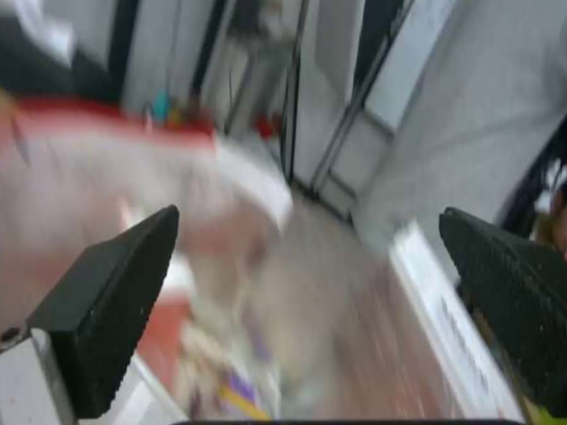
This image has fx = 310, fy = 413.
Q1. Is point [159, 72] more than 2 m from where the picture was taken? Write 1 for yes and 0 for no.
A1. 0

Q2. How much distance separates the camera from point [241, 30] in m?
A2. About 1.605 m.

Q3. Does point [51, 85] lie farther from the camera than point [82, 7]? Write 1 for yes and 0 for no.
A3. 0

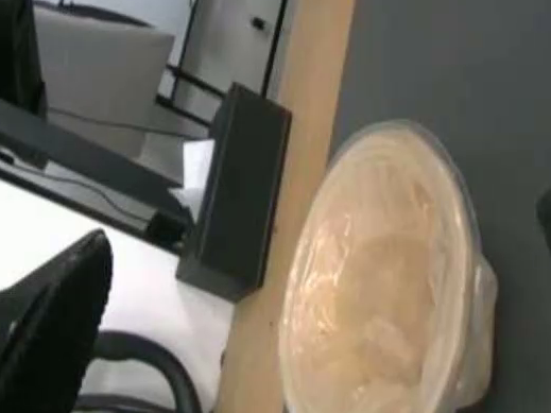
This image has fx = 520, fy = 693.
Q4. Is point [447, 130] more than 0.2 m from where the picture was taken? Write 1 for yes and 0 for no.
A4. 1

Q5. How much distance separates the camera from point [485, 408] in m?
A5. About 0.255 m.

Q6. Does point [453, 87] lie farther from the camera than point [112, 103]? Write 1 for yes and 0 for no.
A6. 0

